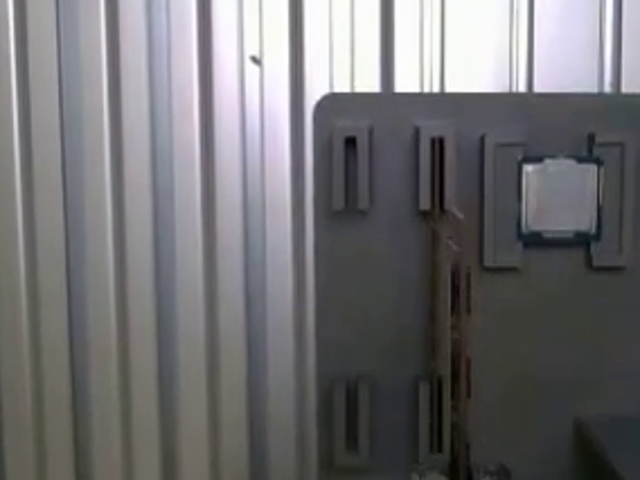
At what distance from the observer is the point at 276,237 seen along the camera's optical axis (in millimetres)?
395

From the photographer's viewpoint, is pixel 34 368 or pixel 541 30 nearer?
pixel 541 30

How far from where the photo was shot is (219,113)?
1.283 ft

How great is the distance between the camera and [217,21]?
15.25 inches

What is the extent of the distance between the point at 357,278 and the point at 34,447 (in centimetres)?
16.5

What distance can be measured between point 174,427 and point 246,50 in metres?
0.170

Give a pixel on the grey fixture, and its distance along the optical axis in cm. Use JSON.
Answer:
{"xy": [573, 350], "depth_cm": 38.5}

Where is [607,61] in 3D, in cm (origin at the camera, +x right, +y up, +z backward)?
(12.5, 7.8, -38.0)

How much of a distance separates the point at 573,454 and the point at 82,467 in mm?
222

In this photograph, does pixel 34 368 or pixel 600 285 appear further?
pixel 34 368

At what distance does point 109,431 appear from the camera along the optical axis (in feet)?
1.336

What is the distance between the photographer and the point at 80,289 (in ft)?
1.321

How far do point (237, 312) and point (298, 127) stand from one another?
0.281 ft

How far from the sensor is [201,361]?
402 mm

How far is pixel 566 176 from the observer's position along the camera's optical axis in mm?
367

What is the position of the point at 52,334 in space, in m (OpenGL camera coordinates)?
(-0.117, -0.042, -0.404)

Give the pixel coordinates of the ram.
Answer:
(454, 350)

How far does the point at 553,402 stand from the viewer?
38.8 centimetres
